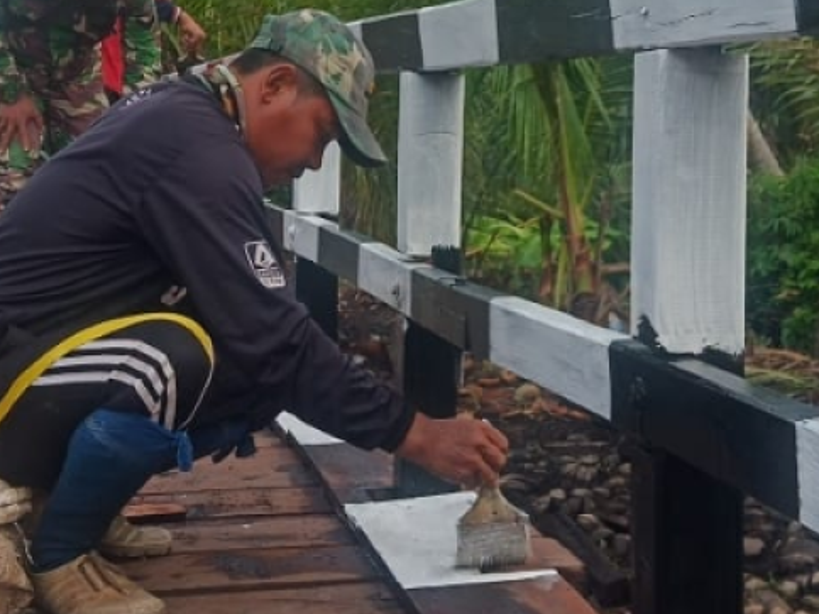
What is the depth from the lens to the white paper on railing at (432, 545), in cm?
317.8
